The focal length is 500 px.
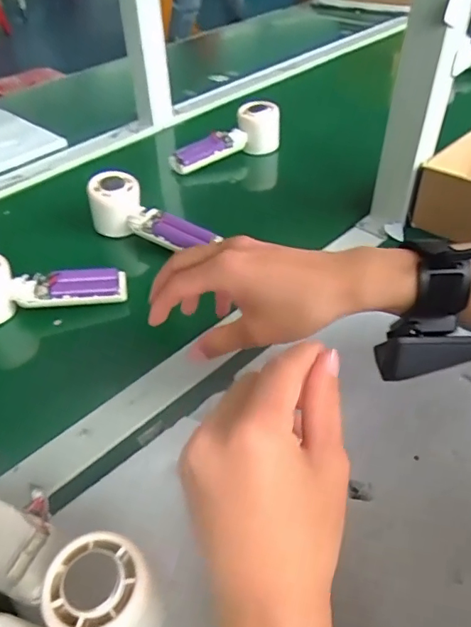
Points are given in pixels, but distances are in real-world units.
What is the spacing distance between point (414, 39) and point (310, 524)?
462 mm

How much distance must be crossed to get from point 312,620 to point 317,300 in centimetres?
18.8

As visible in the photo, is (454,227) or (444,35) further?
(454,227)

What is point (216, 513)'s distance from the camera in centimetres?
20.0

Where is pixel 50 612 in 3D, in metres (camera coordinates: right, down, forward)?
(-0.094, 0.151, 0.235)

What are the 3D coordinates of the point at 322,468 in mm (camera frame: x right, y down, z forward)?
(36, 65, 205)

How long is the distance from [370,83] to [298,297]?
1014mm

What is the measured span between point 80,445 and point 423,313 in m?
0.27

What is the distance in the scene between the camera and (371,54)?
1173 millimetres

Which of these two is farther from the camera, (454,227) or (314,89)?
(314,89)

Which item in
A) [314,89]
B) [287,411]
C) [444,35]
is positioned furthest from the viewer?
[314,89]

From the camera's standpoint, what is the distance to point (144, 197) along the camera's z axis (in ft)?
2.88

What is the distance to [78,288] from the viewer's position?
50.5cm

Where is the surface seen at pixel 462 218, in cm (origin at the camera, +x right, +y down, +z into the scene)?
(23.2, -9.5, 53.8)

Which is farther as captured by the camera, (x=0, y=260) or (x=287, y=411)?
(x=0, y=260)

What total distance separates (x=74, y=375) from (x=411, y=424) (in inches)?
16.87

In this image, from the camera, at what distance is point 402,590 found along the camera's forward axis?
0.29 m

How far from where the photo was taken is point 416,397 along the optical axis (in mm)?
401

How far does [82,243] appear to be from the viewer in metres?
0.64

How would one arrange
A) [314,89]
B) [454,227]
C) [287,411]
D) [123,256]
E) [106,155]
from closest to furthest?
[287,411], [454,227], [123,256], [106,155], [314,89]

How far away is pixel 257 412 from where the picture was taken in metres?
0.20

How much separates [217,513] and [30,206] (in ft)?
1.84

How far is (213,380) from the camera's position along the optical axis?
0.41m
